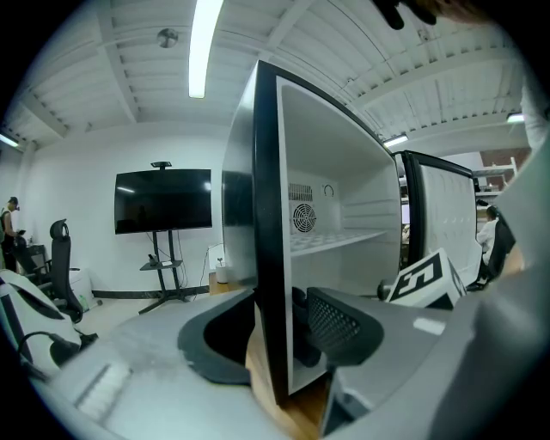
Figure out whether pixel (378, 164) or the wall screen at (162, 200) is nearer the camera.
Pixel (378, 164)
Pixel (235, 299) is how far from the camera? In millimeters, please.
74 mm
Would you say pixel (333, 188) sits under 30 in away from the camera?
Yes
